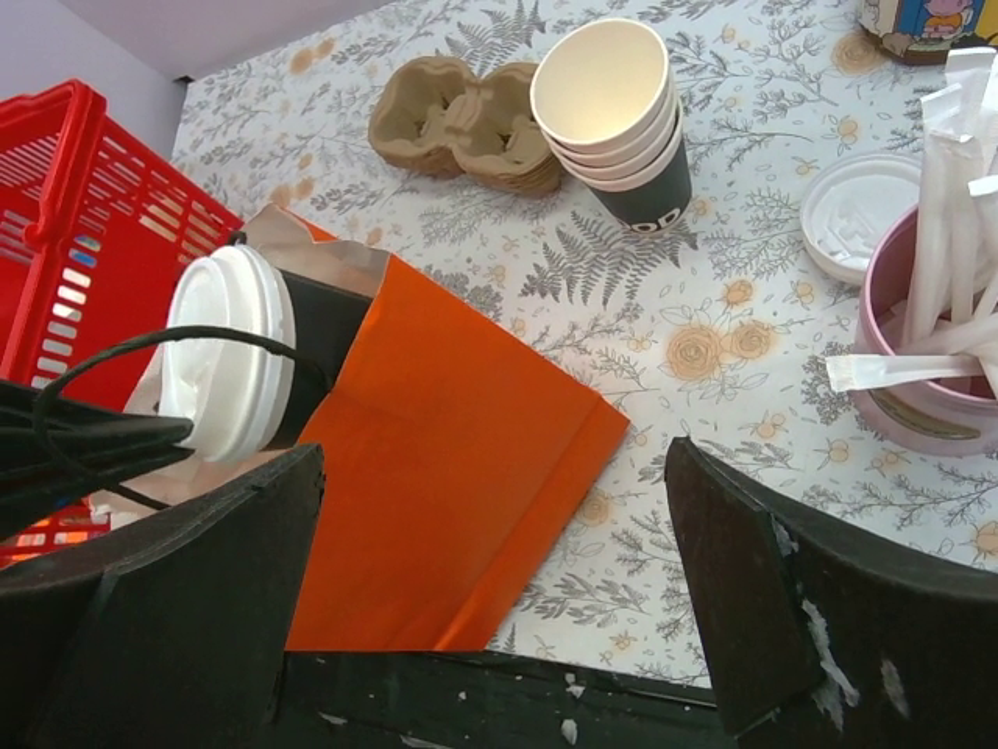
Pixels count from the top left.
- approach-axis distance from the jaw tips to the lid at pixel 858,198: 28.6cm.
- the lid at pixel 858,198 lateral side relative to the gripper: Right.
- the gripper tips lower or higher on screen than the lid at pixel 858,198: Lower.
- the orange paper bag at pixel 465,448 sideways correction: 1.8cm to the left.
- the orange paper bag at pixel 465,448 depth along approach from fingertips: 10.5cm.
